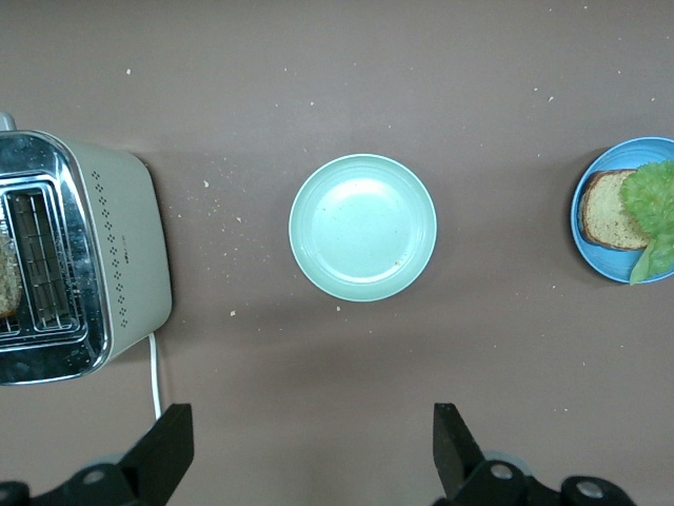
To slide the toaster away from the centre of the photo, which side of it should I push, right or left?
Answer: right
What sign is the toaster's horizontal offset from centre if leftward counts as positive, positive or negative?
Answer: positive
